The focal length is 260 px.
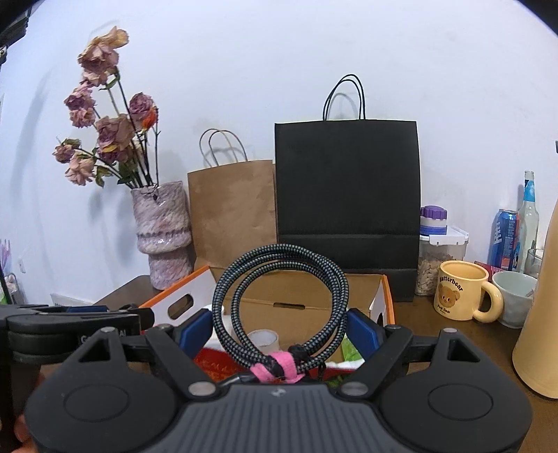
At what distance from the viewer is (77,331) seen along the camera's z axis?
0.314ft

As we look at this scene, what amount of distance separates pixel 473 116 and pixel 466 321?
1.483 feet

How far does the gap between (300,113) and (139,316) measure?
50.7cm

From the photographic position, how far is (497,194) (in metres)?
0.45

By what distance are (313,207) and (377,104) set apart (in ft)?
0.92

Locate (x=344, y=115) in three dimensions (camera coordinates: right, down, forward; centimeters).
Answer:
(13.6, -28.9, 48.0)

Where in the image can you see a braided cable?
(279,289)

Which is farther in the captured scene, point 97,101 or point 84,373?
point 97,101

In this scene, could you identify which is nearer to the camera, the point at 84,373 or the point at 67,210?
the point at 84,373

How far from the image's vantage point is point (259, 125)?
1.717ft

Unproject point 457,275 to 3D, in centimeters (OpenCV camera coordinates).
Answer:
(33.3, 4.4, 40.1)

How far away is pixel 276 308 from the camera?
0.46 metres

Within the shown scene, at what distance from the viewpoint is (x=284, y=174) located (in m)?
0.44

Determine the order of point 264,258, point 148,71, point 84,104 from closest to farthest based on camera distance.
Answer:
point 264,258, point 84,104, point 148,71

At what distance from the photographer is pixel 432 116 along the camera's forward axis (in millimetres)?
436

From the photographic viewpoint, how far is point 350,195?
0.42 metres

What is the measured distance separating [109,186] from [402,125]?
2.571 feet

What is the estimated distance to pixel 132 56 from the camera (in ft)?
1.69
